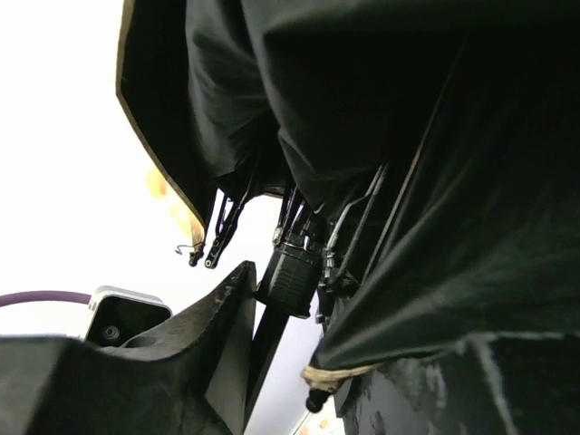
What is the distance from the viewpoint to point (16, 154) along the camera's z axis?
0.534m

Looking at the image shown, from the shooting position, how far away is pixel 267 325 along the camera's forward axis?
130 mm

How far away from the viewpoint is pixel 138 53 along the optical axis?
99 millimetres

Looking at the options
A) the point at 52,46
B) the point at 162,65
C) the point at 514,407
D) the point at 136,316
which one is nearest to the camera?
the point at 514,407

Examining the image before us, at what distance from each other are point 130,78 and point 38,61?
1.865ft

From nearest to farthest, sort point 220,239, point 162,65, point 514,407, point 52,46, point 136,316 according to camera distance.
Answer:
point 514,407 < point 162,65 < point 220,239 < point 136,316 < point 52,46

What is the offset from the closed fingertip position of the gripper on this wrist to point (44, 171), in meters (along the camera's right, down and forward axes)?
(-0.342, -0.084, 0.396)

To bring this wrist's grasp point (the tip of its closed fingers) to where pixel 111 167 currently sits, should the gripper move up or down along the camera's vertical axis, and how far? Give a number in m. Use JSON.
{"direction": "up", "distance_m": 0.094}

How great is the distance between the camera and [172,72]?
109 millimetres

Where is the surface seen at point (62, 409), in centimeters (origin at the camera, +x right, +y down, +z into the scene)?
(-1.8, 1.5, 3.0)

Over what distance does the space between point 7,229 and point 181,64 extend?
55.0 centimetres

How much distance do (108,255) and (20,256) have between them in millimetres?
110

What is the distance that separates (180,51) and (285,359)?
2.084 feet

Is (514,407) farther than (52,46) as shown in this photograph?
No

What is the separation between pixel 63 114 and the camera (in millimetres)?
554

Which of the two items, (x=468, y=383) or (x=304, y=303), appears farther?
(x=304, y=303)

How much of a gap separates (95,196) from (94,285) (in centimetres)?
12.9

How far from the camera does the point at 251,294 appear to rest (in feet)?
0.349

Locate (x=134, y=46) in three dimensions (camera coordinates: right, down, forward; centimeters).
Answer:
(-3.9, -4.3, 9.8)

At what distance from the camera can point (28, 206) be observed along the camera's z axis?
53.7cm

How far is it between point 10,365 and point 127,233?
59.1 cm

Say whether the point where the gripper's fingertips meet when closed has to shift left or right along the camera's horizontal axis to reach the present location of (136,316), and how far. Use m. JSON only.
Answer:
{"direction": "left", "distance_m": 0.086}

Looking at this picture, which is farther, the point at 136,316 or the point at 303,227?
the point at 136,316

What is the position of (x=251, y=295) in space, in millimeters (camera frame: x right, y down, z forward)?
(-10, 21, 105)

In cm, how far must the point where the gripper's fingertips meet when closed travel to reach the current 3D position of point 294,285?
2.0

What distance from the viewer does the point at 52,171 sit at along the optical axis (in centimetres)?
54.9

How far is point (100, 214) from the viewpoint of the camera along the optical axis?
0.569 m
